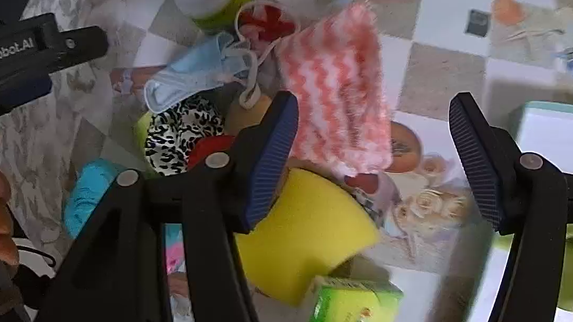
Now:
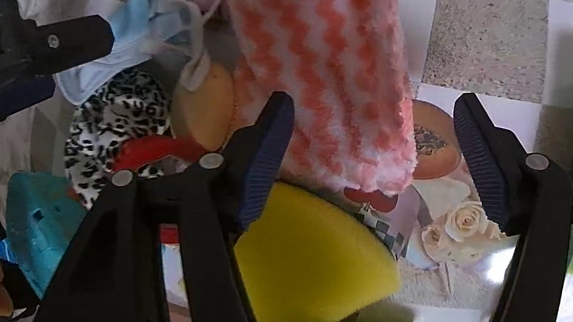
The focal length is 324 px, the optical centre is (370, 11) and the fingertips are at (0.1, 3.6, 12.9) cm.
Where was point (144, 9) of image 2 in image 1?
[216, 53]
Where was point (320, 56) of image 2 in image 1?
[335, 89]
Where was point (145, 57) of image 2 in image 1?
[219, 84]
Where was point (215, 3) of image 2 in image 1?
[265, 53]
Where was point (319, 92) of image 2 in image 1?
[333, 110]
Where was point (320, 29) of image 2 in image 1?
[335, 74]
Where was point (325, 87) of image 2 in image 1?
[337, 108]
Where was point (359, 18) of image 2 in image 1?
[359, 68]
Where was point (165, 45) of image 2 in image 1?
[233, 77]
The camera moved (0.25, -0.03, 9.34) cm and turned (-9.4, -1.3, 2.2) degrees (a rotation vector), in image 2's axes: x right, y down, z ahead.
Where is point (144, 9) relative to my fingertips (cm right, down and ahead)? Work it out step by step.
Match in image 1: (216, 53)
Lens distortion: too large to triangulate
Estimated depth: about 13.0 cm
Right of the camera: about -11.0 cm
Down from the camera: about -0.1 cm
Offset = (right, down, depth) - fingertips = (-11.0, -0.1, 13.0) - (0.1, 3.6, 12.9) = (-11.1, -3.7, 0.1) cm
Would the fingertips close on that exact spot? no
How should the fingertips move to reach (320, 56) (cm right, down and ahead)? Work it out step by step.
Match in image 1: (335, 89)
Lens distortion: small
With the camera's turn undone = (335, 89) rotated by (9.4, 1.3, -2.2) degrees = (345, 35)
Shift in x = 345 - 320 = 25 px
Pixels from centre = 345 - 370 = -25 px
Depth = (focal length * move right - pixels from centre * move ahead) / shift = (324 * 0.25 - (-25) * 9.34) / 25 = (81 - (-233.5)) / 25 = 314.5 / 25 = 12.6 cm
Right of the camera = (x - centre x) * depth / focal length = (320 - 370) * 12.6 / 324 = -1.9 cm
Down from the camera = (y - centre y) * depth / focal length = (56 - 11) * 12.6 / 324 = 1.8 cm
Offset = (right, down, depth) - fingertips = (-1.9, 1.8, 12.6) - (0.1, 3.6, 12.9) = (-2.0, -1.8, -0.3) cm
Would the fingertips close on that exact spot? no
